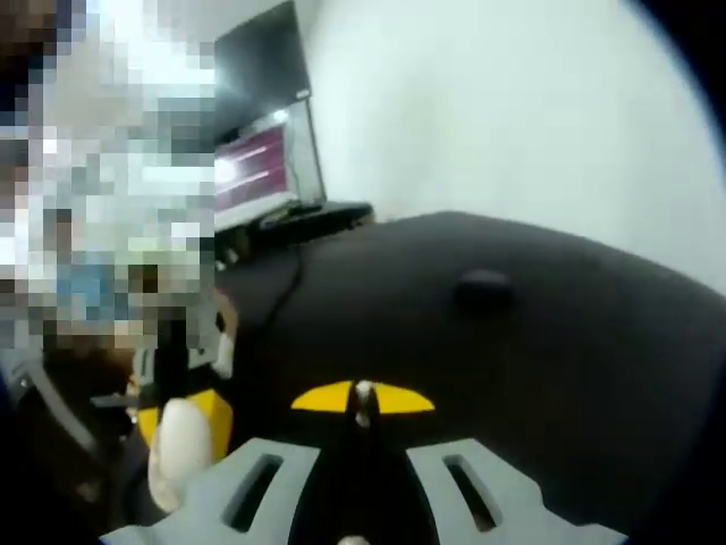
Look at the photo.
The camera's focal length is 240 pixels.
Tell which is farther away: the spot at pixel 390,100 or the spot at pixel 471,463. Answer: The spot at pixel 390,100
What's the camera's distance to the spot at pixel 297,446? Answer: 5.5 centimeters
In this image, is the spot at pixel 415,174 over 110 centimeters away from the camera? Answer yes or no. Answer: No
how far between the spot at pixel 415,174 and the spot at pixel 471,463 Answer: 89.6 centimeters
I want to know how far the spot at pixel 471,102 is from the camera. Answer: 44.9 centimeters
